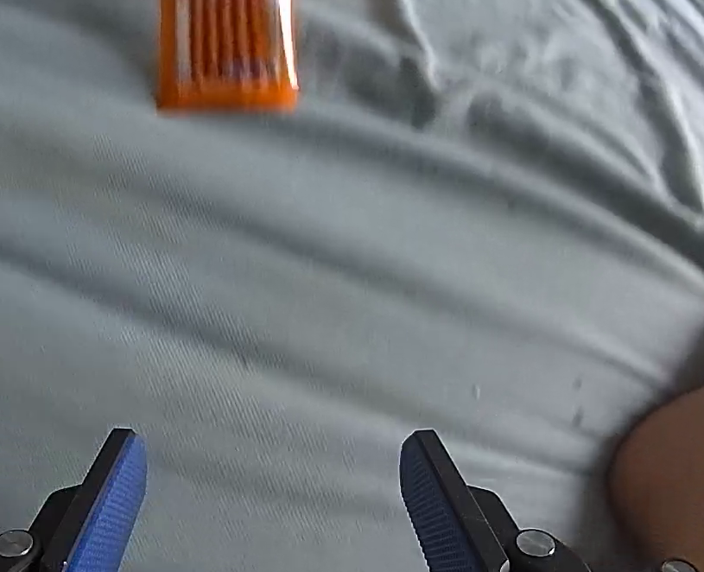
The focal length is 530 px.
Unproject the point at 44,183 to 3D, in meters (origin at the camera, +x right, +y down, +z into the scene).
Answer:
(-0.125, -0.044, 0.195)

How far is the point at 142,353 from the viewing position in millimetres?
194

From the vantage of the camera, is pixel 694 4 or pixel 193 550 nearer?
pixel 193 550

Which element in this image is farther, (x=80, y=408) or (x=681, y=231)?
(x=681, y=231)

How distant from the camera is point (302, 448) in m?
0.189

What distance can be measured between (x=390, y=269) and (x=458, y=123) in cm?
9.3

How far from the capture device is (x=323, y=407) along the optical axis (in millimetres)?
197

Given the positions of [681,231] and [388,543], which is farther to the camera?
[681,231]

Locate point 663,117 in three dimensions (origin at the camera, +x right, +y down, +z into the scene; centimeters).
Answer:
(22.1, -11.5, 32.0)

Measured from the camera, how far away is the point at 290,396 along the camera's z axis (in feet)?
0.645

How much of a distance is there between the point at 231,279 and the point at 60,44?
14.4cm

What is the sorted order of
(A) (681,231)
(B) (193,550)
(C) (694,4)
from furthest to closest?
(C) (694,4) > (A) (681,231) > (B) (193,550)

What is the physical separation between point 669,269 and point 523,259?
0.095 m

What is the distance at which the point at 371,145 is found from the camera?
0.815 feet

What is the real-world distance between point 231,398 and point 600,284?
0.583ft

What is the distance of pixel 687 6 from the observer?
1.437ft

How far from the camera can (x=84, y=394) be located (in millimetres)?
181

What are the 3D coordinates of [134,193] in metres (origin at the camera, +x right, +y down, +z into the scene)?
(-0.088, -0.038, 0.207)

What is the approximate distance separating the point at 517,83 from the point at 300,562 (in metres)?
0.271

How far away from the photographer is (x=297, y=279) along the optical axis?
21.5cm

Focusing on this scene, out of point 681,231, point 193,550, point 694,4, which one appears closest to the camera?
point 193,550

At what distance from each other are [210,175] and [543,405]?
16.8 cm

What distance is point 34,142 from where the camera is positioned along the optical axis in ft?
0.647
